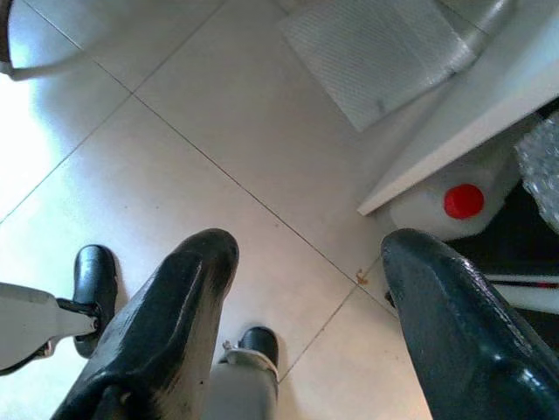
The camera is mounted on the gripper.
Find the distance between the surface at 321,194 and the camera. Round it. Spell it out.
sixty-three centimetres

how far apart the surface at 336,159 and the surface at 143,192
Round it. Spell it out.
thirty-five centimetres

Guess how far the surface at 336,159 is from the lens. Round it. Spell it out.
sixty-four centimetres

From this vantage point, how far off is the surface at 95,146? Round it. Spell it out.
sixty-three centimetres

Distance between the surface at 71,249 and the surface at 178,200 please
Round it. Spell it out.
twenty centimetres

